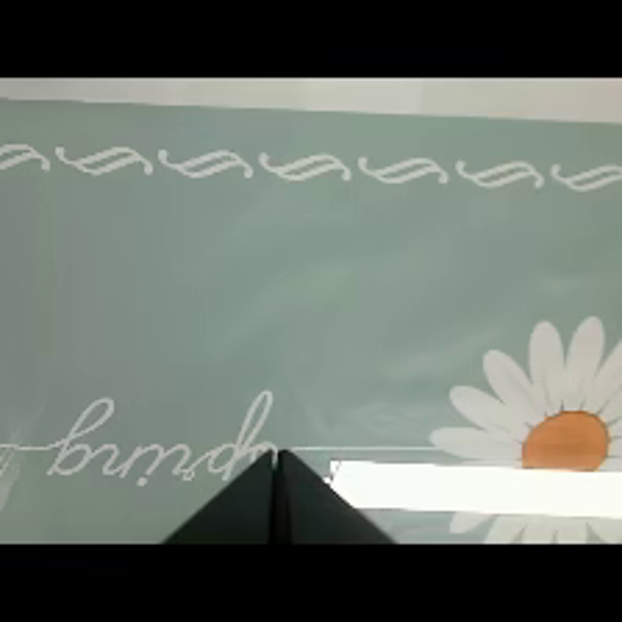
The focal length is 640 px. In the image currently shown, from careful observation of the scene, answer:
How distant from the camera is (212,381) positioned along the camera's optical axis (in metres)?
0.276

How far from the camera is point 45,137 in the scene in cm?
23.1

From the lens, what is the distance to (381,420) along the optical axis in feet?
0.945

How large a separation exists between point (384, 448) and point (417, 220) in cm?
10.6

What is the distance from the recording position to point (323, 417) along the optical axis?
11.22 inches

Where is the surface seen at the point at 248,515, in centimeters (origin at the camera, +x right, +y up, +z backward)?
(-0.5, -3.9, -14.4)

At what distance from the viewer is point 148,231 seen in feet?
0.811

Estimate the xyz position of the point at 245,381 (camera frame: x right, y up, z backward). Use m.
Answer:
(-0.011, -0.016, -0.276)

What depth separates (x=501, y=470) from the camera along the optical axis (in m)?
0.298

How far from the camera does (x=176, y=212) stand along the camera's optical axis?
0.802ft

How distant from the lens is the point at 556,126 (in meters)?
0.238

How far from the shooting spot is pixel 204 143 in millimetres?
235

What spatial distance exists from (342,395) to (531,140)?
12.7 centimetres

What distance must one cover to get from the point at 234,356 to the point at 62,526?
0.398ft

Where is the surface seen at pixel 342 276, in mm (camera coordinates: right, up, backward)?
(30, 28, -258)

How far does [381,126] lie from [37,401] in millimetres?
182

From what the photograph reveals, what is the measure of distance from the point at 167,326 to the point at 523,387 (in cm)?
15.7

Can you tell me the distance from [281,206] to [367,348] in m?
0.071
